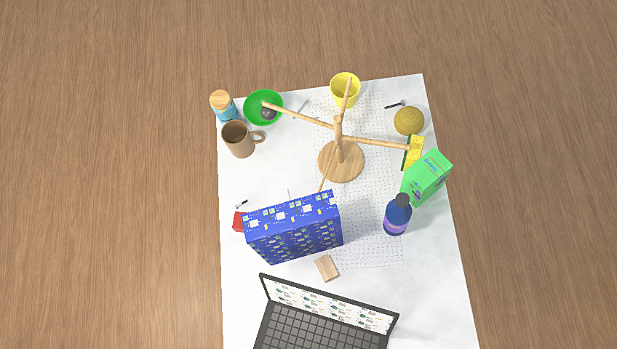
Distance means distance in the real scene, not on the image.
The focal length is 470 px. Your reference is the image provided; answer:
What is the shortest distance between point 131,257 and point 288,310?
1268 millimetres

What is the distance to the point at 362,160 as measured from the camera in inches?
50.19

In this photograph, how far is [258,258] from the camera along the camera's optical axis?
4.022 feet

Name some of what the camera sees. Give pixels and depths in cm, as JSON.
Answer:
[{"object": "bottle", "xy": [397, 214], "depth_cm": 105.8}, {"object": "box", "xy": [426, 177], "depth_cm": 109.3}, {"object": "ball", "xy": [268, 113], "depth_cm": 109.7}]

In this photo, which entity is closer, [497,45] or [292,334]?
[292,334]

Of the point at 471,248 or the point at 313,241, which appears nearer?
the point at 313,241

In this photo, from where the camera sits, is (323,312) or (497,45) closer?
(323,312)

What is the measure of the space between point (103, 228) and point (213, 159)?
1.988ft

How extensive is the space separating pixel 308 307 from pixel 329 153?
415mm

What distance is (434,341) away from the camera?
3.668 feet

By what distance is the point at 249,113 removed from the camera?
4.453ft

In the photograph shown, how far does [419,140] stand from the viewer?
1.144 metres

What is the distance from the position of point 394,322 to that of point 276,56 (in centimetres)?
177.3

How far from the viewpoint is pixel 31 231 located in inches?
89.20

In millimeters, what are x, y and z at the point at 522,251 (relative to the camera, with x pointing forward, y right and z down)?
(2016, 912, 327)

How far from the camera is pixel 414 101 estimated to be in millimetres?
1336

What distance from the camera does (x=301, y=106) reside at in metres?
1.356

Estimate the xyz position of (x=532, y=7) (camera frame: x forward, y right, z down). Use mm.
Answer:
(2420, 1143, -853)
